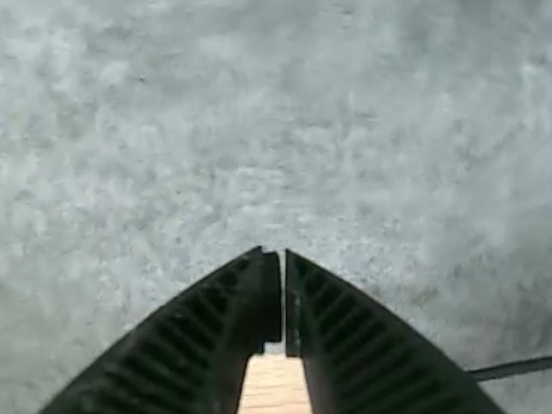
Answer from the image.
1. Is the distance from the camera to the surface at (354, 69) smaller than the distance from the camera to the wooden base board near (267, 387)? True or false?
true
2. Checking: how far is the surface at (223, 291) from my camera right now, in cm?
roughly 12.3 cm
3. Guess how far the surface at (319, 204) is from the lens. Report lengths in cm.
roughly 19.8 cm
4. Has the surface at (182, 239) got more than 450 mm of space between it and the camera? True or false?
false
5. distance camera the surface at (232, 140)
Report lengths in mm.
roughly 193 mm
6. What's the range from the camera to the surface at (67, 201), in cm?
roughly 20.9 cm
